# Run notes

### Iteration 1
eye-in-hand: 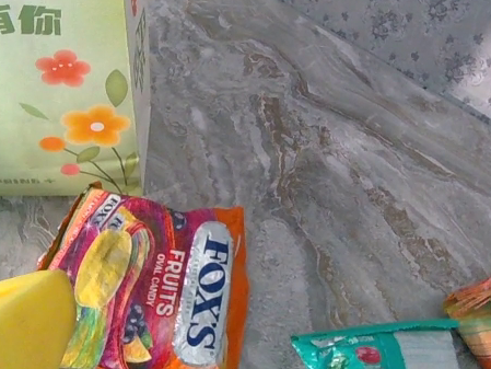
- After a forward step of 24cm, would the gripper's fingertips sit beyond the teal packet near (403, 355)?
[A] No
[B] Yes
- [B] Yes
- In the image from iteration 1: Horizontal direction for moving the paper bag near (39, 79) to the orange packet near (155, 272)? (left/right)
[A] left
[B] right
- [B] right
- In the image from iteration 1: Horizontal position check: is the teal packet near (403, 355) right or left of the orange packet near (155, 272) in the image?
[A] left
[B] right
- [B] right

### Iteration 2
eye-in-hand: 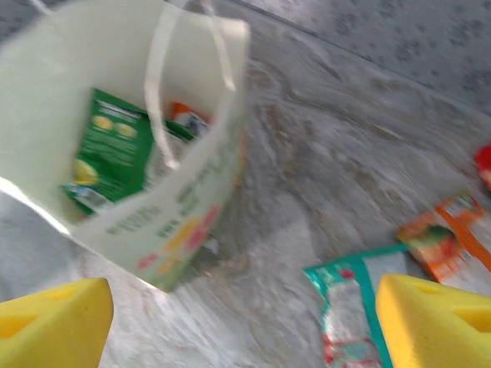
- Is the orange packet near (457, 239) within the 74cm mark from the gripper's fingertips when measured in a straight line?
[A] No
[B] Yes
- [B] Yes
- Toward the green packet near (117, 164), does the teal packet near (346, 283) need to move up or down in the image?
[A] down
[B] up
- [B] up
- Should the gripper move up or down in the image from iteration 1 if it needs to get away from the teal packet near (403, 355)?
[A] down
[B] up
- [B] up
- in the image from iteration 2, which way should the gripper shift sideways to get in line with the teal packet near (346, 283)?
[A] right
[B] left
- [A] right
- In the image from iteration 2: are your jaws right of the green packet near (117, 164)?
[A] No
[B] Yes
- [B] Yes
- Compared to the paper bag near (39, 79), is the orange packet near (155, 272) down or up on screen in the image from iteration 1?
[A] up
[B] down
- [B] down
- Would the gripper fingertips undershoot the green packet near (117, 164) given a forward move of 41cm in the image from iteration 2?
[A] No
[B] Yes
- [A] No
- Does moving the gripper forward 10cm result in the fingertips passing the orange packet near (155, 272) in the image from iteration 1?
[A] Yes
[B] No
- [B] No
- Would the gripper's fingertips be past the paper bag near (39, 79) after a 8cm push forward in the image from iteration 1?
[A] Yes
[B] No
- [B] No
